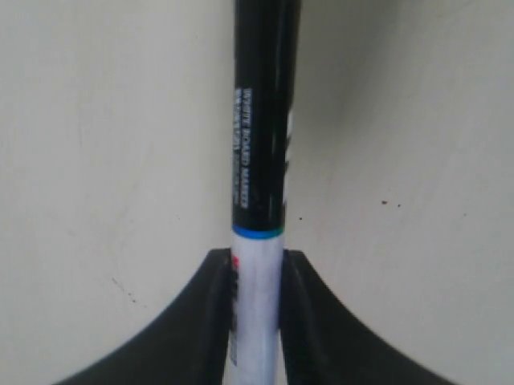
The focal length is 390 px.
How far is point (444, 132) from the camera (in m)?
0.143
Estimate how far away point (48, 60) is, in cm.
14.8
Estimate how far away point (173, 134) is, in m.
0.155
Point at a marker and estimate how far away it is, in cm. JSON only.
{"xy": [267, 23], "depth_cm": 8.1}
